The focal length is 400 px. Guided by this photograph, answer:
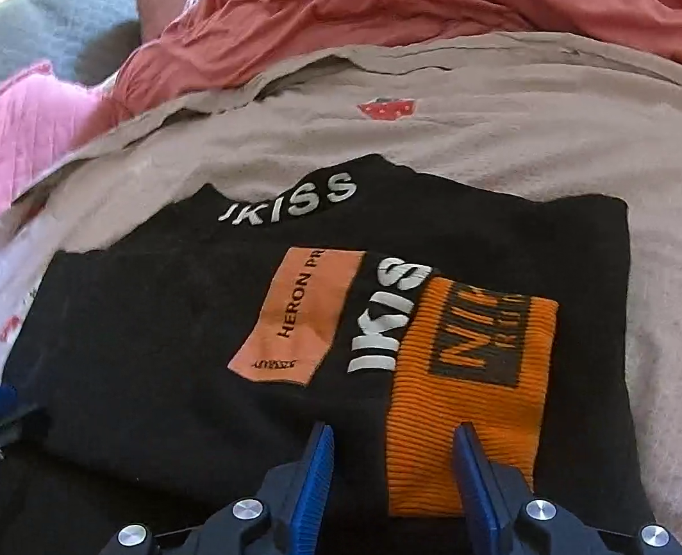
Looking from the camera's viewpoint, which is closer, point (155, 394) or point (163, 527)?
point (163, 527)

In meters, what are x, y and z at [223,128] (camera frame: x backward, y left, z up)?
(-0.426, 0.140, 0.177)

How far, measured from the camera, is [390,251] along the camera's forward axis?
0.607ft

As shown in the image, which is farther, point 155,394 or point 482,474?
point 155,394

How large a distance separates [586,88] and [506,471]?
0.370 m

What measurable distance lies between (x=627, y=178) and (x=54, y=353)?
356 millimetres

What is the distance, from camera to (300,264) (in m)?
0.184

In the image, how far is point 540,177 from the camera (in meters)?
0.213

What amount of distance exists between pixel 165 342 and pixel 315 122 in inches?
9.59

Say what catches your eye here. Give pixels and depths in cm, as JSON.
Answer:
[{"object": "collar", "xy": [288, 199], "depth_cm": 24.2}]

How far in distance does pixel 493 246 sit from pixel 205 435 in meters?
0.143

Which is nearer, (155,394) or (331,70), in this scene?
(155,394)

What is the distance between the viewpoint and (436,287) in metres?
0.145

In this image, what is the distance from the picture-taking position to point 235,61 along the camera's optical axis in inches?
19.00

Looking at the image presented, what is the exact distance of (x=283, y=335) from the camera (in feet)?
0.526

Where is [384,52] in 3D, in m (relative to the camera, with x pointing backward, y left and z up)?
(-0.431, -0.043, 0.282)

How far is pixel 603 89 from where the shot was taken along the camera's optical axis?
0.290 meters

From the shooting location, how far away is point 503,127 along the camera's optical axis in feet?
0.873
